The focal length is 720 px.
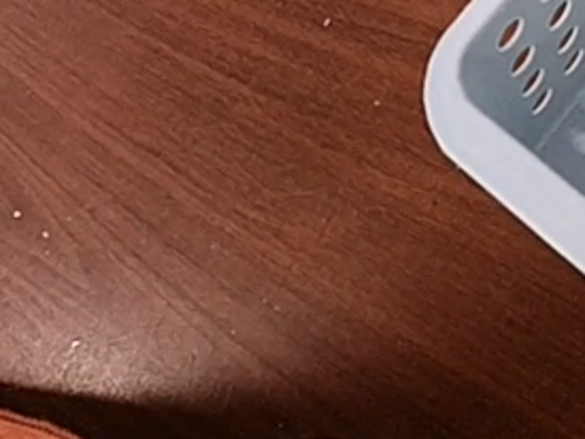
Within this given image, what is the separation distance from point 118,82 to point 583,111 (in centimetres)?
18.6

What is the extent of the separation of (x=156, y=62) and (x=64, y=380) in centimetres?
13.4

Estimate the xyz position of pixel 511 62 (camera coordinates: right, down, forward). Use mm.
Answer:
(50, -36, 158)

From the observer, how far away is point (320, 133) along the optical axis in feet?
0.814

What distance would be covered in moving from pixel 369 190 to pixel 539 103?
67mm

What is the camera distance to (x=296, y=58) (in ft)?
0.841

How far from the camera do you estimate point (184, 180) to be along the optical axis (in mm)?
270

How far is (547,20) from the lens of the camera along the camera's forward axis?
15.7 cm

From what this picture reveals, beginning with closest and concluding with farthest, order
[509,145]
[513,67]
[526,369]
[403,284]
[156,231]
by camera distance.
1. [509,145]
2. [513,67]
3. [526,369]
4. [403,284]
5. [156,231]

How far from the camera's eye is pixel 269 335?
24.6 centimetres

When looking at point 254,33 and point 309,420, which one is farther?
point 254,33

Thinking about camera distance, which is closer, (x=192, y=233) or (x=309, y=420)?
(x=309, y=420)

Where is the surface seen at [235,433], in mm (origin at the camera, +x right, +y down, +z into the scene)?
(-22, 75, 247)

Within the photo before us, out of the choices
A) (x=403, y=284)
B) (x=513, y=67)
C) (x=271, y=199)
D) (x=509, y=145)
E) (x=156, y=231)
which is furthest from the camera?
(x=156, y=231)

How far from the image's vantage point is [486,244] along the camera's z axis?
21.8 cm

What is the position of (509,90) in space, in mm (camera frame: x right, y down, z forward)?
(52, -31, 166)

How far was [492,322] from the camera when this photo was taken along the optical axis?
0.701 feet

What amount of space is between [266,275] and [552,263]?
96 millimetres

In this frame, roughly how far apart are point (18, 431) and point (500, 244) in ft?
0.689

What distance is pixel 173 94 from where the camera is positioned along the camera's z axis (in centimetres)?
27.8

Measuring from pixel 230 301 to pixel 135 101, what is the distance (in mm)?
92

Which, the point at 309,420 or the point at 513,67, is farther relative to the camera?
the point at 309,420

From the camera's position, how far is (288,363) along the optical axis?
24.2cm
